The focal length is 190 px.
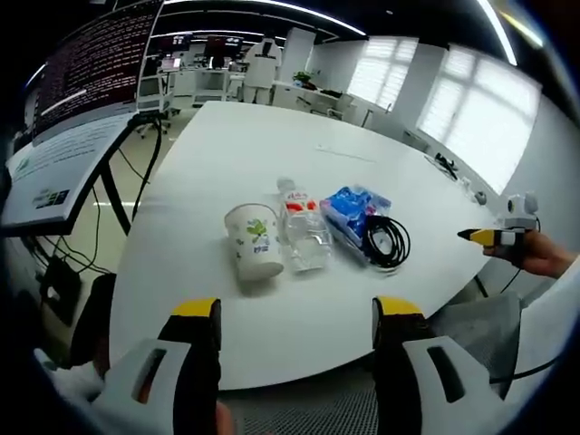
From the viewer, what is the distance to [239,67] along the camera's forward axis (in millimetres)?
2409

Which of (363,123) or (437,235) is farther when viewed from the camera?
(363,123)

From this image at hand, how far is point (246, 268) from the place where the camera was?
0.666 ft

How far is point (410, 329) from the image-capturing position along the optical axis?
65 millimetres

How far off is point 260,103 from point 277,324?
3.025m

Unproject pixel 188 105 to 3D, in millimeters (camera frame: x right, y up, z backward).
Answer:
(-2350, 2409, -3154)

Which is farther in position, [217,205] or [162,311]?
[217,205]

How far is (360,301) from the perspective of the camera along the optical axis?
9.73 inches

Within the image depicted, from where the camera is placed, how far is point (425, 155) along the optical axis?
1.560 metres

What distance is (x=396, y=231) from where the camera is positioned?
353 millimetres

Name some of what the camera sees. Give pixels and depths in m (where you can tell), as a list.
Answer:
- blue packet (352,212)
- coiled black cable (388,241)
- paper cup (254,241): 0.209 m
- stand (116,198)
- clear water bottle (303,228)

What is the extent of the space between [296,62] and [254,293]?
6.488m

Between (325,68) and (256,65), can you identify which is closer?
(256,65)

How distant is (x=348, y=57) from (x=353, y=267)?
5709mm

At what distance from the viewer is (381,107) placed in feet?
10.219

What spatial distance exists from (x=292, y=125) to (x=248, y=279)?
0.748 meters

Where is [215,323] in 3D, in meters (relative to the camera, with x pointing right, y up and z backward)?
(-0.042, -0.056, -0.082)

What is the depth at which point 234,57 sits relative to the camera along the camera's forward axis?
89.67 inches
